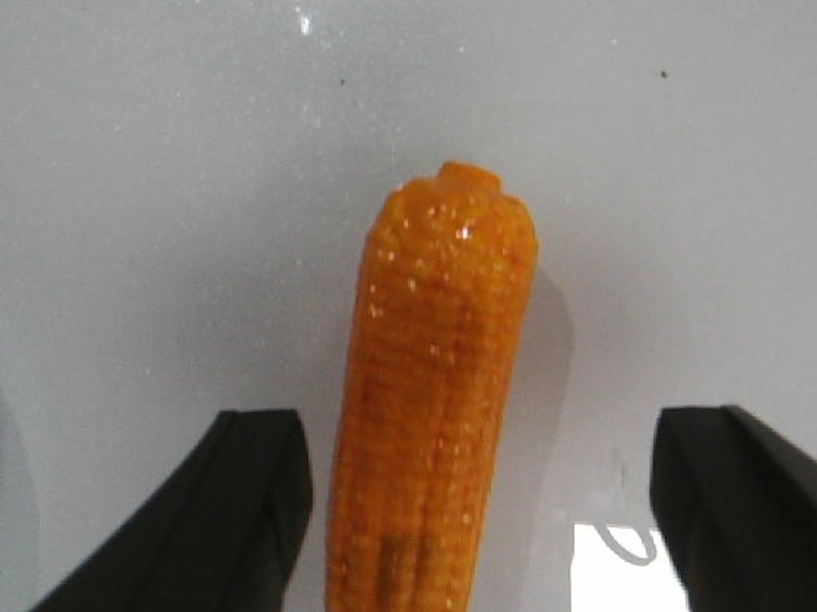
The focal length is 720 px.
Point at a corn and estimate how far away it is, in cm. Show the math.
Position in the image: (449, 251)
Edges: (346, 390), (501, 421)
Apparent span = sqrt((501 - 346)**2 + (421 - 390)**2) = 158 px
Physical span ~ 3.9 cm
Distance from the camera = focal length * physical span / apparent span = 720 * 3.9 / 158 = 17.8 cm
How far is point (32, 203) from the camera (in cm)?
23.0
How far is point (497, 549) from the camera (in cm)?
21.2
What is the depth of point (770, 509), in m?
0.09
